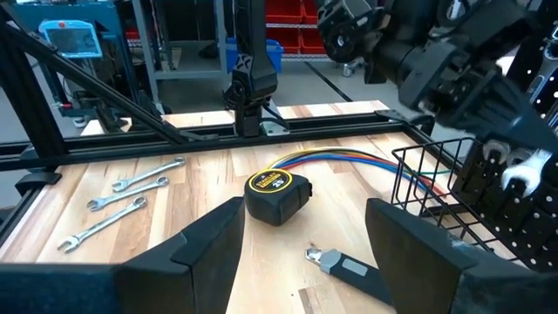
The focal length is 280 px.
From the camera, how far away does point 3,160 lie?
1.604 feet

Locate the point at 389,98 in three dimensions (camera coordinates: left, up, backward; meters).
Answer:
(-1.117, 0.606, -2.882)

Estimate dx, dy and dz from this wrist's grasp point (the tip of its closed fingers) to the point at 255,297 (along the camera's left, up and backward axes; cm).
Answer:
(3.9, -14.1, -21.1)

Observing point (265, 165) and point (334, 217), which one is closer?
point (334, 217)

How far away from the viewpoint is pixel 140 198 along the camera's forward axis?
0.442 metres

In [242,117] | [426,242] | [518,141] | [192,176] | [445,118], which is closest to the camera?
[426,242]

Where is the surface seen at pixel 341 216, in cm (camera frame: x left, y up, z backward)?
(-9.3, -8.9, -42.9)

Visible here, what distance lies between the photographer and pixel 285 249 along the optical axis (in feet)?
1.233

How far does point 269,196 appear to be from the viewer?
1.228 ft

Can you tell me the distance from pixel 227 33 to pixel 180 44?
96.9 cm

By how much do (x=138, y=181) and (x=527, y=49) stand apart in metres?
0.568

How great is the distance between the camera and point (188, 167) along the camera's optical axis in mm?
519

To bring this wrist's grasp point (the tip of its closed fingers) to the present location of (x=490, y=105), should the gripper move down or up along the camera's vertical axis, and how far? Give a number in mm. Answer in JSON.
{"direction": "up", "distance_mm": 64}

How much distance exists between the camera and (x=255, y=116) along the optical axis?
563 mm

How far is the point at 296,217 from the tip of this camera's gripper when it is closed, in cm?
32.4

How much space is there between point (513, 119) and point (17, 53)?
0.616m

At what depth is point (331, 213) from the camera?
43.5 centimetres

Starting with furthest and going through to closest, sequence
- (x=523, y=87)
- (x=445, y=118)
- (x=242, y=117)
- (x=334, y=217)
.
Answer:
(x=242, y=117) → (x=334, y=217) → (x=523, y=87) → (x=445, y=118)

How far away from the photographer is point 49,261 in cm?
34.9

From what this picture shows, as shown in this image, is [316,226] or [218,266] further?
[316,226]

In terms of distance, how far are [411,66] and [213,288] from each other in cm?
30.1

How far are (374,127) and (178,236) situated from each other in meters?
0.625

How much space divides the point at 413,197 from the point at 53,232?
544 millimetres

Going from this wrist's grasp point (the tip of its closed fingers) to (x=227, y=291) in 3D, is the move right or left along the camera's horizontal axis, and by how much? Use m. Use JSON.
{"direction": "left", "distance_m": 0.026}

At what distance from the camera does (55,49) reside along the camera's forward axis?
1.385ft

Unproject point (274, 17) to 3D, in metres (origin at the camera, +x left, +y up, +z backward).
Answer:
(0.067, 1.557, -3.099)

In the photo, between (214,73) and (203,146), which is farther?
(214,73)
